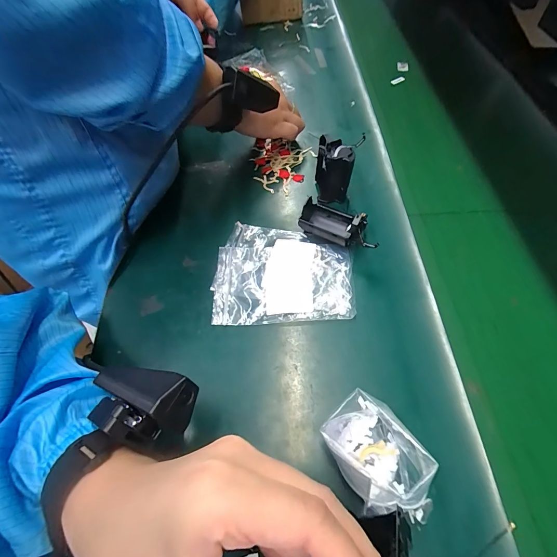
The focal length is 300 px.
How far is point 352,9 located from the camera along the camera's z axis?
0.82 metres

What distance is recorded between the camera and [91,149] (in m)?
0.31

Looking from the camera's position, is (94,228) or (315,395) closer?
(315,395)

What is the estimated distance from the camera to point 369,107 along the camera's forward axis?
1.618ft

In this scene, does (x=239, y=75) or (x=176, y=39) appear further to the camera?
(x=239, y=75)

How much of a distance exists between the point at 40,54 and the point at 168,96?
0.09m

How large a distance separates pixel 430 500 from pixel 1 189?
0.47m

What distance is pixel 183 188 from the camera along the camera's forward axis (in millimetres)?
428

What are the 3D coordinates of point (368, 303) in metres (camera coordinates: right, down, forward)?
(0.094, 0.026, 0.318)

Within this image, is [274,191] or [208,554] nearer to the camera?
[208,554]

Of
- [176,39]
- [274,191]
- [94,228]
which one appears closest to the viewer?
[176,39]

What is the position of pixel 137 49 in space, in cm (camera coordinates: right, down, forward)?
(-10.1, -16.5, 21.9)

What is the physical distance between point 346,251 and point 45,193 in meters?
0.33

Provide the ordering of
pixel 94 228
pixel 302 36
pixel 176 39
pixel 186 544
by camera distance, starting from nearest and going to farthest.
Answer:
pixel 186 544
pixel 176 39
pixel 94 228
pixel 302 36

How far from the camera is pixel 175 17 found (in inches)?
9.76

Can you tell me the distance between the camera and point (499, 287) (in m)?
0.35

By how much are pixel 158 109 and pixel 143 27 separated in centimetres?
5.9

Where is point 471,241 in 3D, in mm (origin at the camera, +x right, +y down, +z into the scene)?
(238, -46, 376)

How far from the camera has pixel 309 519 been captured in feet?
0.37

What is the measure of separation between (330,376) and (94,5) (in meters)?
0.32

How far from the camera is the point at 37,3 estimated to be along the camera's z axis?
178mm

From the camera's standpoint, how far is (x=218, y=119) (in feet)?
1.16

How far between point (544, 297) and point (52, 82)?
491 mm
